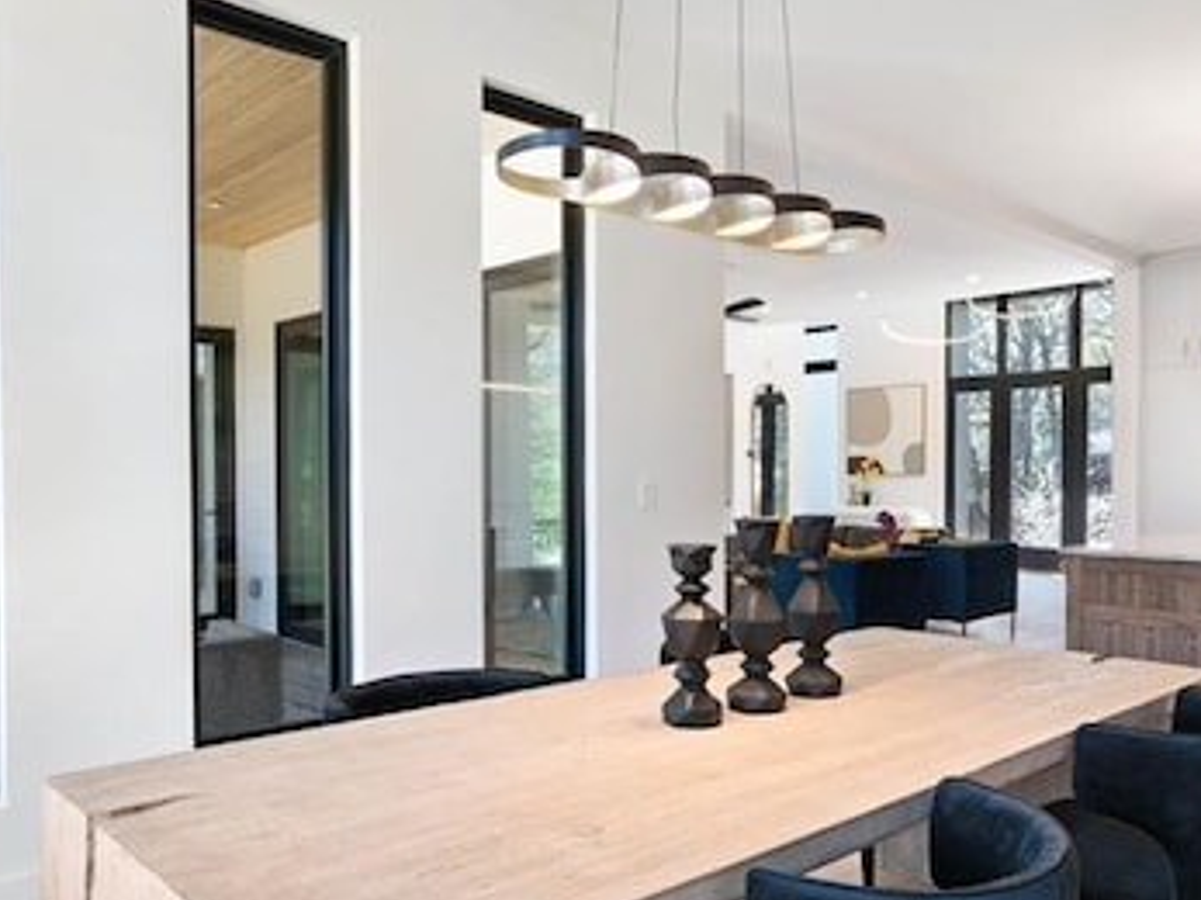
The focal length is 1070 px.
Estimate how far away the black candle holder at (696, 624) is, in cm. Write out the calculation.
Endpoints: (692, 542), (691, 729)
Real size ≈ 34.9 cm
Apparent size = sqrt((692 - 691)^2 + (729 - 542)^2) = 187 px
Depth = focal length * real size / apparent size = 1070 * 34.9 / 187 = 199.7 cm
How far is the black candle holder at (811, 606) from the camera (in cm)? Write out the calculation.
Endpoints: (815, 514), (814, 698)
Real size ≈ 38.2 cm
Apparent size = sqrt((815 - 814)^2 + (698 - 514)^2) = 184 px
Depth = focal length * real size / apparent size = 1070 * 38.2 / 184 = 222.1 cm
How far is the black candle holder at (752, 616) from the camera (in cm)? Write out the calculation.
Endpoints: (757, 517), (756, 715)
Real size ≈ 38.8 cm
Apparent size = sqrt((757 - 756)^2 + (715 - 517)^2) = 198 px
Depth = focal length * real size / apparent size = 1070 * 38.8 / 198 = 209.7 cm
